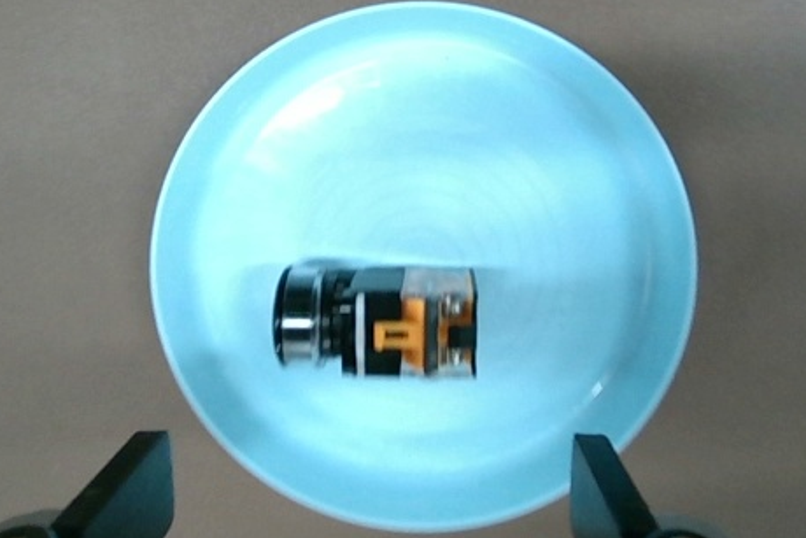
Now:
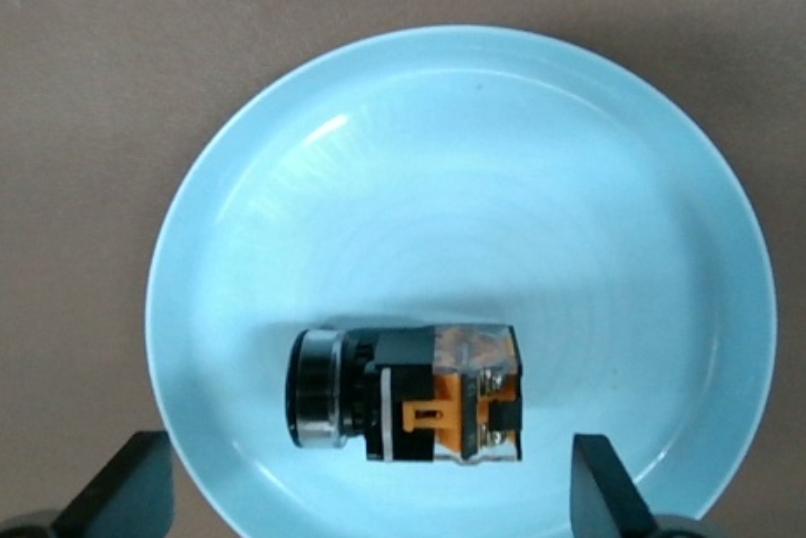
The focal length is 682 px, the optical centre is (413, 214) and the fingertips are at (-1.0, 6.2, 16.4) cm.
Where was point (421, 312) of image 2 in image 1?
[393, 255]
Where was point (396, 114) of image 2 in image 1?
[377, 80]
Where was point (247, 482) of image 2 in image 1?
[238, 407]
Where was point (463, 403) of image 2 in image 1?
[426, 325]
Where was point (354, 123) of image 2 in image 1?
[339, 87]
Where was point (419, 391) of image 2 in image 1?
[389, 313]
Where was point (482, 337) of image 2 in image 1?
[446, 275]
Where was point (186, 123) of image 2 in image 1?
[190, 85]
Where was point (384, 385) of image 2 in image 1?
[359, 308]
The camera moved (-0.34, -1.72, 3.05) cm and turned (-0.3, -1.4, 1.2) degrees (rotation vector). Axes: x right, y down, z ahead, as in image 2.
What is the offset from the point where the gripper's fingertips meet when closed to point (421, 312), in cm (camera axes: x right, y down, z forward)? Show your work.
Match in image 1: (393, 255)
Lens distortion: small
Corrected for the turn = (393, 255) rotated by (0.3, 1.4, -1.2) degrees = (410, 252)
Shift in y = 252 − 312 = -60 px
Pixels from centre = 252 − 214 = 38 px
Depth = (focal length × move down − pixels from centre × move ahead) ÷ shift = (682 × (-1.72) − 38 × 3.05) ÷ (-60) = (-1173.04 − 115.9) ÷ (-60) = -1288.94 ÷ (-60) = 21.5 cm
Right of the camera = (x − centre x) × depth ÷ focal length = (421 − 413) × 21.5 ÷ 682 = 0.3 cm
Down from the camera = (y − centre y) × depth ÷ focal length = (312 − 214) × 21.5 ÷ 682 = 3.1 cm
Offset = (right, down, depth) − fingertips = (0.3, 3.1, 21.5) − (-1.0, 6.2, 16.4) = (1.3, -3.1, 5.1) cm
Between the fingers? no
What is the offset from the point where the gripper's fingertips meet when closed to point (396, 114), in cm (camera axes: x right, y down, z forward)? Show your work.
Match in image 1: (377, 80)
Lens distortion: small
Corrected for the turn = (377, 80) rotated by (0.3, 1.4, -1.2) degrees = (391, 77)
Shift in y = 77 − 114 = -37 px
Pixels from centre = 77 − 214 = -137 px
Depth = (focal length × move down − pixels from centre × move ahead) ÷ shift = (682 × (-1.72) − (-137) × 3.05) ÷ (-37) = (-1173.04 − (-417.85)) ÷ (-37) = -755.19 ÷ (-37) = 20.4 cm
Right of the camera = (x − centre x) × depth ÷ focal length = (396 − 413) × 20.4 ÷ 682 = -0.5 cm
Down from the camera = (y − centre y) × depth ÷ focal length = (114 − 214) × 20.4 ÷ 682 = -3.0 cm
Offset = (right, down, depth) − fingertips = (-0.5, -3.0, 20.4) − (-1.0, 6.2, 16.4) = (0.5, -9.2, 4.0) cm
Between the fingers? no
